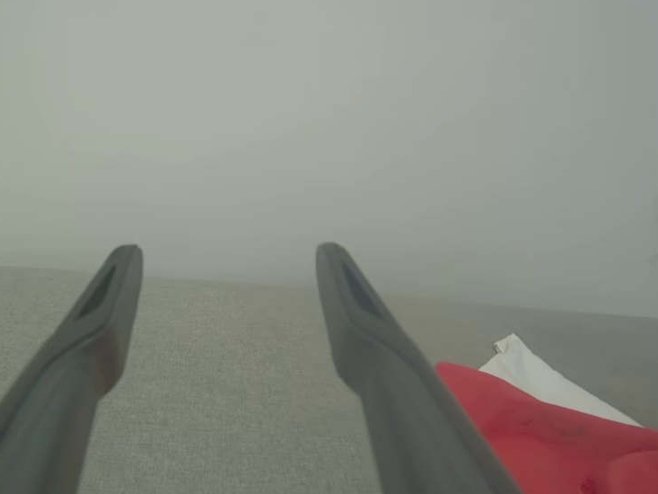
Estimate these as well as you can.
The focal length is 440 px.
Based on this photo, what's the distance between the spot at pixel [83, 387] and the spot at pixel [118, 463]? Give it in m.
0.224 metres.
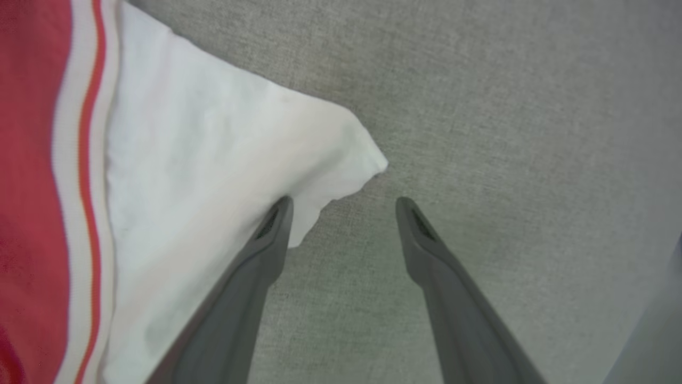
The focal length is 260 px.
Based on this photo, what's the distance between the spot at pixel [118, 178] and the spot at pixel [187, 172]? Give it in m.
0.026 metres.
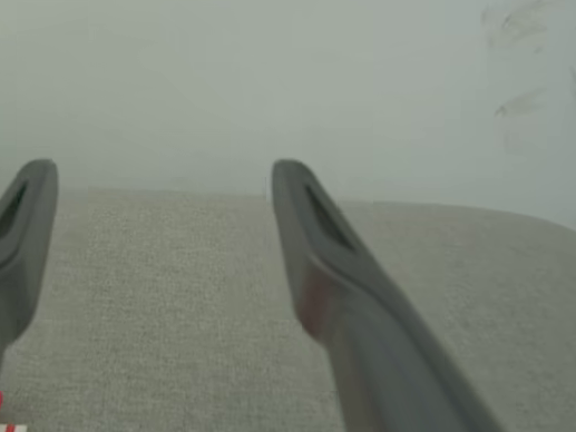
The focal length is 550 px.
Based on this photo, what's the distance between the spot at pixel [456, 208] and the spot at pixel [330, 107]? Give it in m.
0.177 metres.
